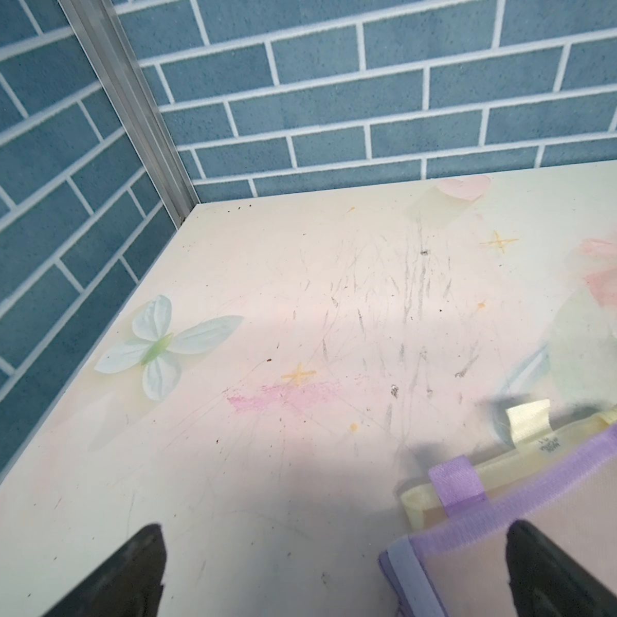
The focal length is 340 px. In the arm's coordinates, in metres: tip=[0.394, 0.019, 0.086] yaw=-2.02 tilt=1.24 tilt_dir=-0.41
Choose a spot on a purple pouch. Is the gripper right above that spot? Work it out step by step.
Purple pouch: at (601, 533)
Spot straight below the gripper: (359, 587)
Offset right in the image ~ 0.106 m
Offset up in the image ~ 0.015 m
Image right, in the arm's axes = (cos(yaw), sin(yaw)) = (cos(-2.02), sin(-2.02)) = (-0.434, -0.901)
Image up, in the arm's axes = (-sin(yaw), cos(yaw)) = (0.901, -0.434)
Move = offset right * image right + offset up * image up = 0.106 * (-0.434, -0.901) + 0.015 * (0.901, -0.434) = (-0.032, -0.102) m
Target = tip + move = (0.394, 0.019) + (-0.032, -0.102) = (0.362, -0.083) m
Length of the move = sqrt((-0.032)**2 + (-0.102)**2) = 0.107 m
Lined up (within 0.02 m)? 0.107 >= 0.02, so no
